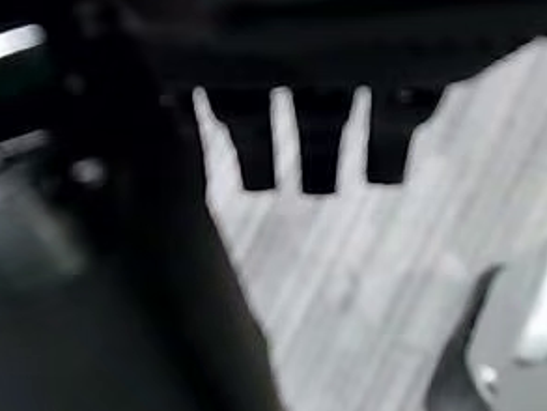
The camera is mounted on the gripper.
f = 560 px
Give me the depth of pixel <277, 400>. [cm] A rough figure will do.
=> roughly 11 centimetres
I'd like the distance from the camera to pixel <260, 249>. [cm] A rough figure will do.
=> roughly 66 centimetres
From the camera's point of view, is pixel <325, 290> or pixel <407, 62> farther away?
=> pixel <325, 290>
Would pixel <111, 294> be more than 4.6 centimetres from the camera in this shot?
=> yes
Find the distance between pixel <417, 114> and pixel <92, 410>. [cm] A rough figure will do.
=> roughly 8 centimetres
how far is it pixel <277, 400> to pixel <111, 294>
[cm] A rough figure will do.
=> roughly 5 centimetres
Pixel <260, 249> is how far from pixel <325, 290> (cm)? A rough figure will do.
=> roughly 9 centimetres
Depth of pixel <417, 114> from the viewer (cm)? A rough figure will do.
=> roughly 11 centimetres
